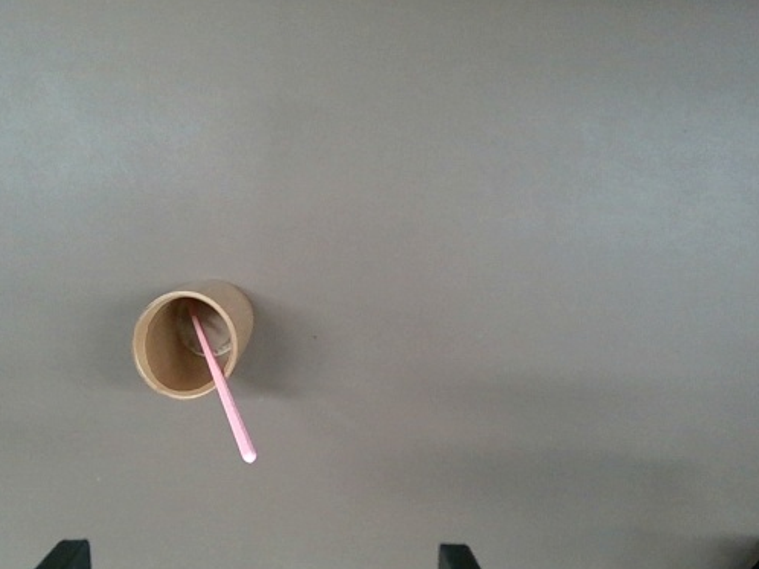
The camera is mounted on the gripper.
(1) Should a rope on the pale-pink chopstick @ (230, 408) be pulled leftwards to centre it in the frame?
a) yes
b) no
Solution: b)
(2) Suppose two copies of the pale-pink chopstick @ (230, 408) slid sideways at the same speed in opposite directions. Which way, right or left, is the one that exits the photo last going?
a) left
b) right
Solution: b)
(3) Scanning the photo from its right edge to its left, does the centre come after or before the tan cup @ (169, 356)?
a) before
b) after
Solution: a)
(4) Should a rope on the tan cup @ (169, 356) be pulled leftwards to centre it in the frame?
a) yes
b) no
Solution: b)
